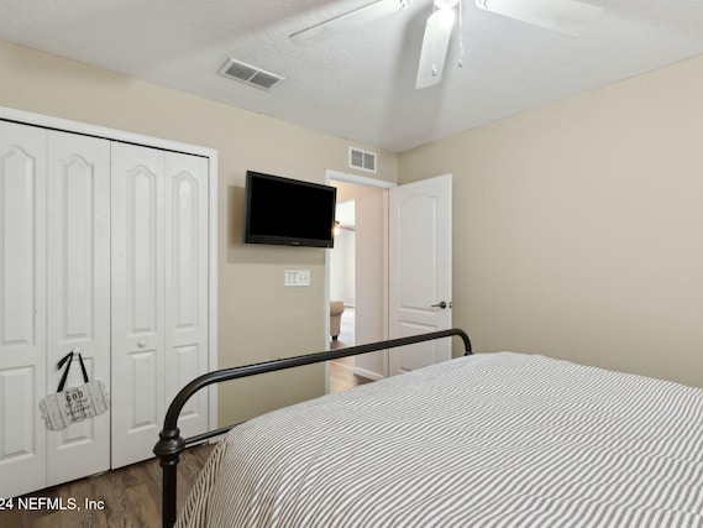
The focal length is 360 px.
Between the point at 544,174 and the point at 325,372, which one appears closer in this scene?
the point at 544,174

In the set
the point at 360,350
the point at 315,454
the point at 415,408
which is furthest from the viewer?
the point at 360,350

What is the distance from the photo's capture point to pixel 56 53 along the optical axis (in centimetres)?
207

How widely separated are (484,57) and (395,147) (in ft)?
5.23

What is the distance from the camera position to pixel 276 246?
2931 millimetres

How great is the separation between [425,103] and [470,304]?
5.50 ft

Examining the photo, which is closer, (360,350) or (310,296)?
(360,350)

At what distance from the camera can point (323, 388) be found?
10.4 feet

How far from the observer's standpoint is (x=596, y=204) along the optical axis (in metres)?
2.35

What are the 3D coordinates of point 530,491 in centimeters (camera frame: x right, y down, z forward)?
(38, 48, 74)

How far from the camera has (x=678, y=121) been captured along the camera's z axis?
79.7 inches

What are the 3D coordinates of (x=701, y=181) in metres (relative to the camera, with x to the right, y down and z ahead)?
(1.98, -0.47, 1.95)

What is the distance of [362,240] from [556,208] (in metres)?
2.08

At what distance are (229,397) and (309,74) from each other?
2302 millimetres

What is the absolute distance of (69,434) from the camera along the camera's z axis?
82.7 inches

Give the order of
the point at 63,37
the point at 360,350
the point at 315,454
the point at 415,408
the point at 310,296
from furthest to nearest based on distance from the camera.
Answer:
the point at 310,296
the point at 63,37
the point at 360,350
the point at 415,408
the point at 315,454

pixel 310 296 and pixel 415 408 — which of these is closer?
pixel 415 408

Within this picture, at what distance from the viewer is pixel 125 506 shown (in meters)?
1.90

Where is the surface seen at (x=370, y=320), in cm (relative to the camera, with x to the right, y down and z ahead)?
(22, 64, 404)

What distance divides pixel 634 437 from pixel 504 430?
1.19 ft

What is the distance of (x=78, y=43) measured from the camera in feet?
6.46

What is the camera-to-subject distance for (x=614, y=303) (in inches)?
88.9

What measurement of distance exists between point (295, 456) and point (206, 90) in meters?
2.44
